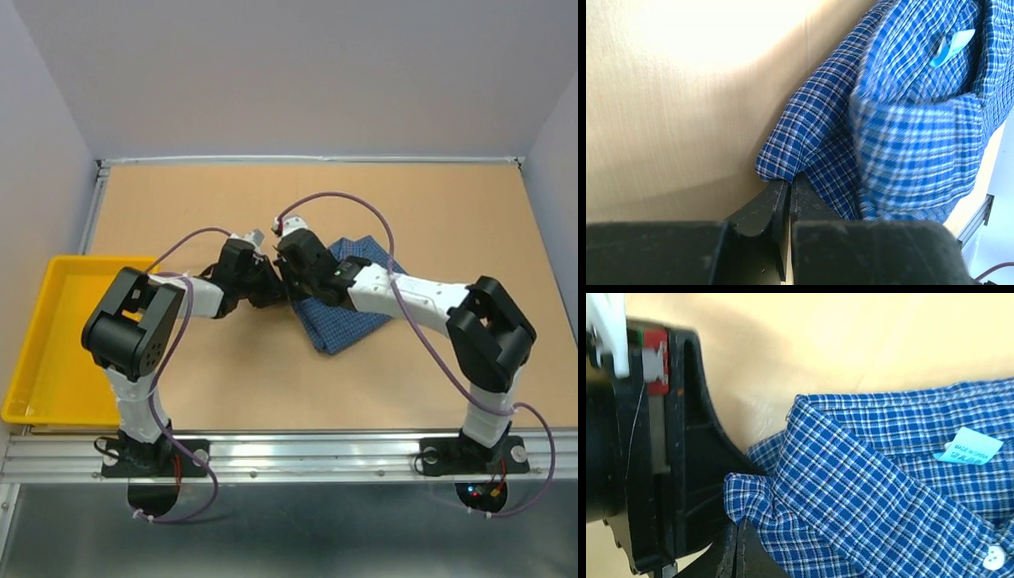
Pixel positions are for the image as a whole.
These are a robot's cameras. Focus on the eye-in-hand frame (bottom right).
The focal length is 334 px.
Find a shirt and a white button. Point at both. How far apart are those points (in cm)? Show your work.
Shirt: pixel (884, 526), depth ~ 16.6 cm
White button: pixel (994, 555), depth ~ 16.5 cm
Offset in the image plane ~ 5.7 cm
Depth offset = 16.6 - 16.5 = 0.1 cm
Total distance = sqrt(offset in the image plane**2 + depth offset**2) = sqrt(5.7**2 + 0.1**2) = 5.7 cm
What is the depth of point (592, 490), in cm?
11.4
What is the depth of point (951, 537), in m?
0.16
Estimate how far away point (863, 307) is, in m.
0.20
